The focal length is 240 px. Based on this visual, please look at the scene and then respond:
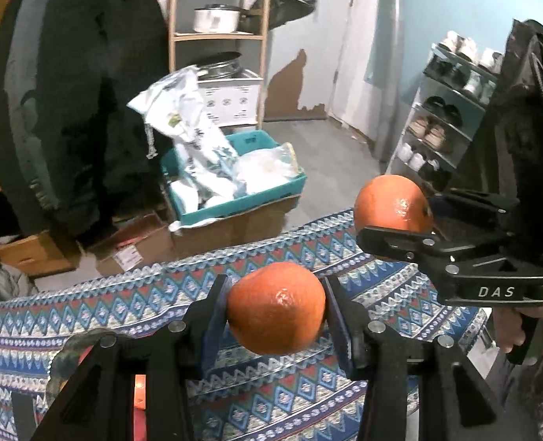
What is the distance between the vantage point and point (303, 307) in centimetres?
9.4

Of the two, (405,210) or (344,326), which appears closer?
(344,326)

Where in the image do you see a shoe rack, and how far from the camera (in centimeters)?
(446, 118), 86.9 centimeters

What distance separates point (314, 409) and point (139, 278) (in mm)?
346

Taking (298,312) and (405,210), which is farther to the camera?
(405,210)

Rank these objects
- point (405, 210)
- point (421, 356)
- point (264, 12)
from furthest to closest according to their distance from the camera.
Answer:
point (264, 12), point (405, 210), point (421, 356)

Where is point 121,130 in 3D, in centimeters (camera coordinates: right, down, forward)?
(-36.3, -21.4, 47.1)

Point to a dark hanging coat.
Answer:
[80,90]

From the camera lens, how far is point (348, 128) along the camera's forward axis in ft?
5.858

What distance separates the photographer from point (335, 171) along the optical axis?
1358mm

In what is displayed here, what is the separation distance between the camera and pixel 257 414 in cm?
24.2

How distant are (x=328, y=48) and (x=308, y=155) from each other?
0.902 metres

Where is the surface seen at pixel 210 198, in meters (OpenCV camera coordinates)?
(-0.155, -0.056, 0.603)

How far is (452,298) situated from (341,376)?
0.297m

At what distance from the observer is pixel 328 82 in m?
1.668

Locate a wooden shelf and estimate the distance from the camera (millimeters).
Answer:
(217, 35), 554 millimeters

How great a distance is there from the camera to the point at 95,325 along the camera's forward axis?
293 mm

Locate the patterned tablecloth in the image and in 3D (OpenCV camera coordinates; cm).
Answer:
[277,405], at (0.6, 25.3, 25.9)

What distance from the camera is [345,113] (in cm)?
177.0

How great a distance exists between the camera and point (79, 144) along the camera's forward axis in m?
0.369

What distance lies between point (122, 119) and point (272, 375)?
1.944 ft
